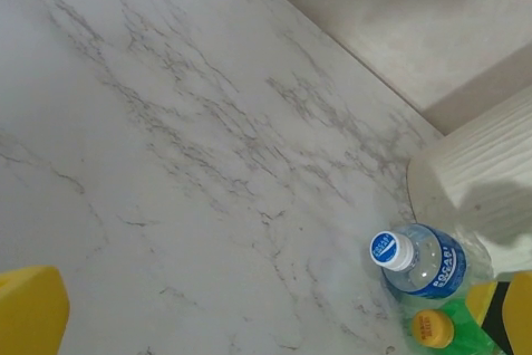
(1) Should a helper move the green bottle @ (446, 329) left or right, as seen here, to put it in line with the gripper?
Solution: Left.
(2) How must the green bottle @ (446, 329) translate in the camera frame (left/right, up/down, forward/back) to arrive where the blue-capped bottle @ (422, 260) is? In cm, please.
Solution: Left: 1.7 centimetres, up: 5.5 centimetres, forward: 1.3 centimetres.
